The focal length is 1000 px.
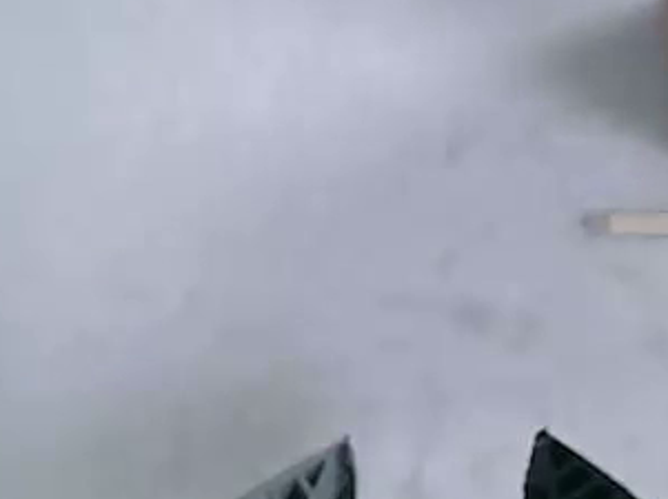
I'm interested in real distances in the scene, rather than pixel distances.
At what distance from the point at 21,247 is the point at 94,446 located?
0.05m

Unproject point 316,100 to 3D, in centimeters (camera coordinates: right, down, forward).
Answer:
(-0.4, -3.6, 24.6)

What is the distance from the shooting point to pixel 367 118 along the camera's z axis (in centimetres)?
24.1

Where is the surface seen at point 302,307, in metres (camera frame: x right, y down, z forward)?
(-0.007, 0.013, 0.223)

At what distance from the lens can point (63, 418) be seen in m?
0.22

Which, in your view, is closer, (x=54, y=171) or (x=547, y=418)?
(x=547, y=418)

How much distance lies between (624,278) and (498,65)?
0.06 metres

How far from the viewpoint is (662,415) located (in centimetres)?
19.8

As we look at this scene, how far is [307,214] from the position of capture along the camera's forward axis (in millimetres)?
233

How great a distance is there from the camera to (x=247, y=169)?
241 mm

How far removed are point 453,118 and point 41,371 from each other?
4.34 inches

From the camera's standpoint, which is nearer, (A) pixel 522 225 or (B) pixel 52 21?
(A) pixel 522 225

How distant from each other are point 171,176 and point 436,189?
2.50 inches

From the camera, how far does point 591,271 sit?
0.704ft

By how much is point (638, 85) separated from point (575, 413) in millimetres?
81

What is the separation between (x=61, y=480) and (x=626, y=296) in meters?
0.13

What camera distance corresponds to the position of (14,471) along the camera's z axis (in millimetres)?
218

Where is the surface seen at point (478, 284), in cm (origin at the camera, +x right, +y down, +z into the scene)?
(3.2, 0.8, 21.7)

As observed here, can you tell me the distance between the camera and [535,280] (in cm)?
21.6

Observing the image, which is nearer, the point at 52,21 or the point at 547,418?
the point at 547,418

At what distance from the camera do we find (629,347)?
206mm
